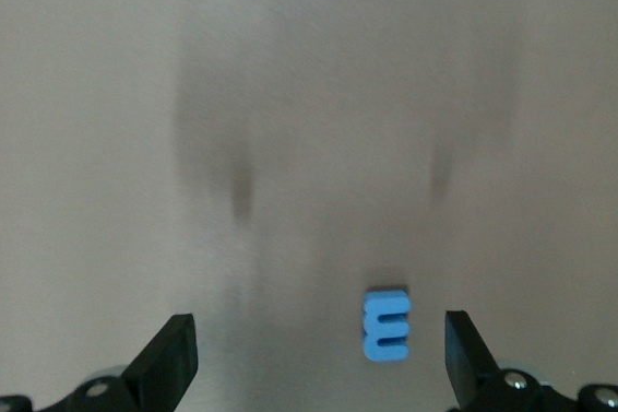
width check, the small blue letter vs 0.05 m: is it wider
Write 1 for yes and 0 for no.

0

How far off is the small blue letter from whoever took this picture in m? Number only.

0.213

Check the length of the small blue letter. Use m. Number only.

0.037

